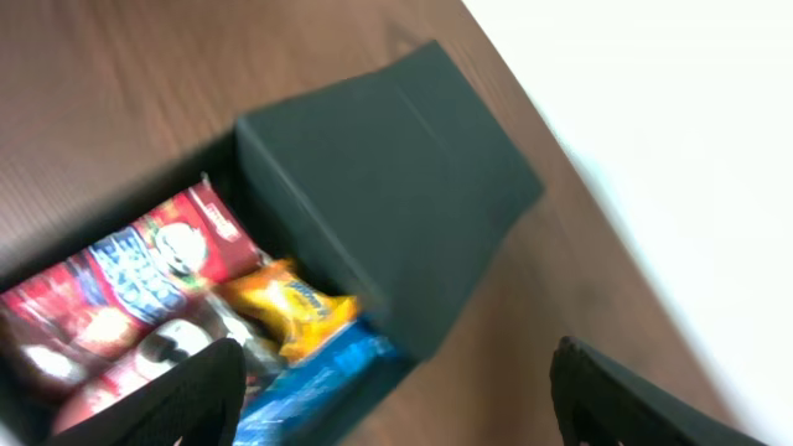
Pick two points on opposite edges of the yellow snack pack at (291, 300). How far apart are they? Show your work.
Actual size ≈ 6.4 cm
Endpoints: (260, 269), (328, 337)
Size in the image = √((328 - 260)² + (337 - 269)²) = 96 px
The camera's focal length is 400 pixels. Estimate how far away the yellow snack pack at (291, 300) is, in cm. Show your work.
Distance = focal length × actual size / size in the image = 400 × 6.4 / 96 = 26.7 cm
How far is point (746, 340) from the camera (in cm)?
42.6
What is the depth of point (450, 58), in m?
0.434
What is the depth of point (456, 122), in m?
0.415
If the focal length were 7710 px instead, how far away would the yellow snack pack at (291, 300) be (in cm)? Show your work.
Distance = focal length × actual size / size in the image = 7710 × 6.4 / 96 = 514.0 cm
